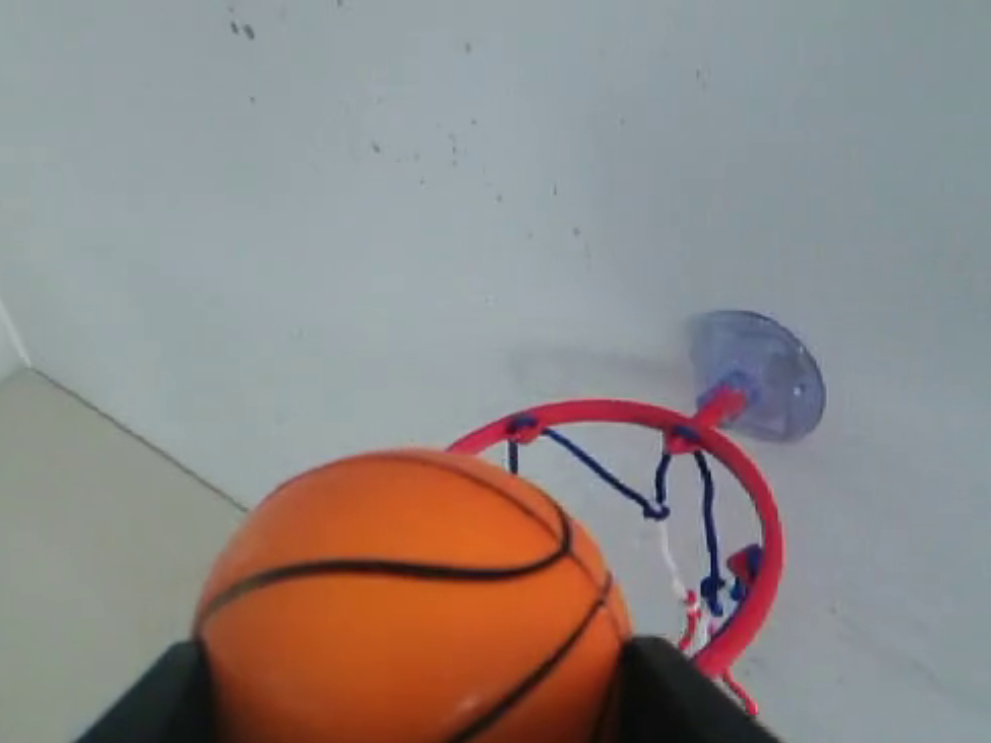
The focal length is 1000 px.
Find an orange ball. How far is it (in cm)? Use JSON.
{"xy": [413, 628], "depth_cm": 10.1}
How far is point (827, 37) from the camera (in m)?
0.215
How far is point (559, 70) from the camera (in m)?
0.275
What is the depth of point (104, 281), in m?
0.655
